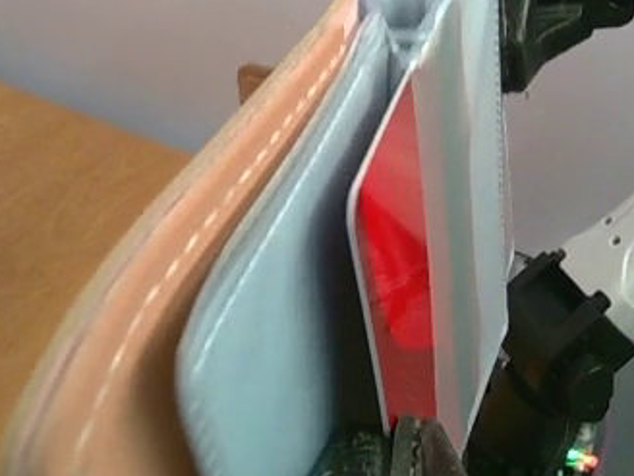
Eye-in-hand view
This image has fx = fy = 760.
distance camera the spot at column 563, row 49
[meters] 0.200 m, roughly.
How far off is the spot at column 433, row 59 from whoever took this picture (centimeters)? Around 9.9 cm.
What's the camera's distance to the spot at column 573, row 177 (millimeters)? The spot at column 573, row 177 sits about 769 mm away.
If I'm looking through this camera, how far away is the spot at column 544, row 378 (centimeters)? Roughly 46.4 cm from the viewpoint.
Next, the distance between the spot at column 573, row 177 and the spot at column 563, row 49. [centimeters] My estimate is 60.3 cm.
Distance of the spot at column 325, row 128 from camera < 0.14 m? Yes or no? Yes
